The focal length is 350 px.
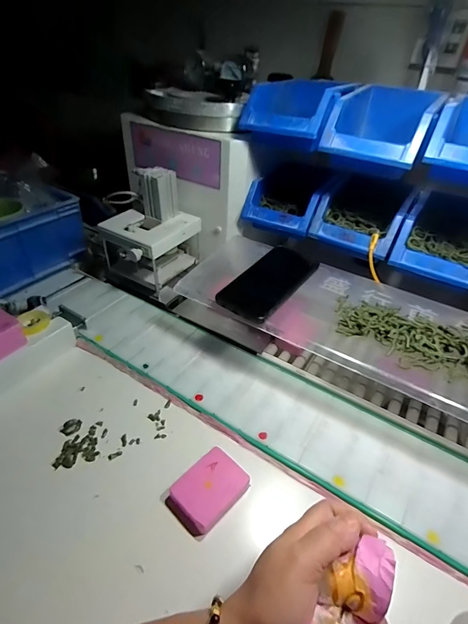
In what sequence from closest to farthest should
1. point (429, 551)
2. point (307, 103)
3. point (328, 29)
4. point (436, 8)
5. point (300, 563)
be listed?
1. point (300, 563)
2. point (429, 551)
3. point (436, 8)
4. point (307, 103)
5. point (328, 29)

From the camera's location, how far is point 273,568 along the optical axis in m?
0.230

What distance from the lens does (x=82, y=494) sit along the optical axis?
1.203 feet

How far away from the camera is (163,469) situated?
1.270 ft

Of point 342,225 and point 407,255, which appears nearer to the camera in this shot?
point 407,255

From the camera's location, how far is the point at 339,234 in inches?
20.70

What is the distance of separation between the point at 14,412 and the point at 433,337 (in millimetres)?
524

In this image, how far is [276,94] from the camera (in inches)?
21.46

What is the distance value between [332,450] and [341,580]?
174 mm

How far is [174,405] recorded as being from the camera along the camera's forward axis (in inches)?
17.83

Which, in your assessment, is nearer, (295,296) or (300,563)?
(300,563)

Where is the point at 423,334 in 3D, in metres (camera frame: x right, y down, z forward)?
(0.218, 0.026, 0.403)

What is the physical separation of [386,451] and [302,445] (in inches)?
3.76

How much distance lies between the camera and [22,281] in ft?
2.037

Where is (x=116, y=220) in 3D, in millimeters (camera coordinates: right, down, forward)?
(-201, -157, 601)

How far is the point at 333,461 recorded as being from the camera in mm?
398

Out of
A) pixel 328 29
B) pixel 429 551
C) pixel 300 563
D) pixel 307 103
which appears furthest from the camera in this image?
pixel 328 29

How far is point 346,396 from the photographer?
0.471m

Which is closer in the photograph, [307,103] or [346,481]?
[346,481]

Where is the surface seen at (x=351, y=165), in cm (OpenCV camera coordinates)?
(19.6, -24.3, 58.3)

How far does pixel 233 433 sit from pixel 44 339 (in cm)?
28.5

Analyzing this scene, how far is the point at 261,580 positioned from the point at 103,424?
269 mm

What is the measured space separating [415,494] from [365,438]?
7.2 cm
